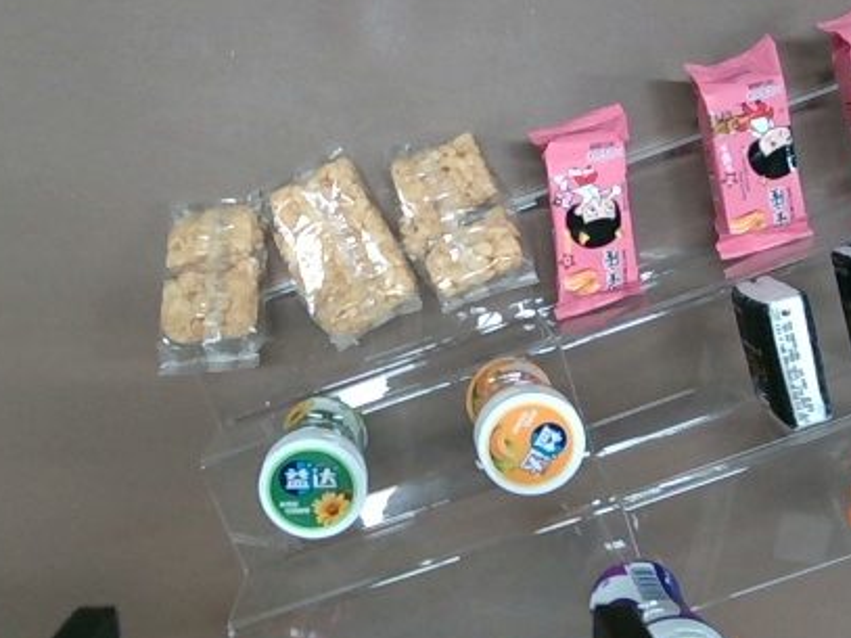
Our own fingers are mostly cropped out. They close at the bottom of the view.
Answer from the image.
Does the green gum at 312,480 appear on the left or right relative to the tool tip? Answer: Left
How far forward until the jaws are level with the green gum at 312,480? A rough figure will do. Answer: About 10 in
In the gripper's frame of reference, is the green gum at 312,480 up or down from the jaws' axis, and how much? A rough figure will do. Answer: Down: 2 in
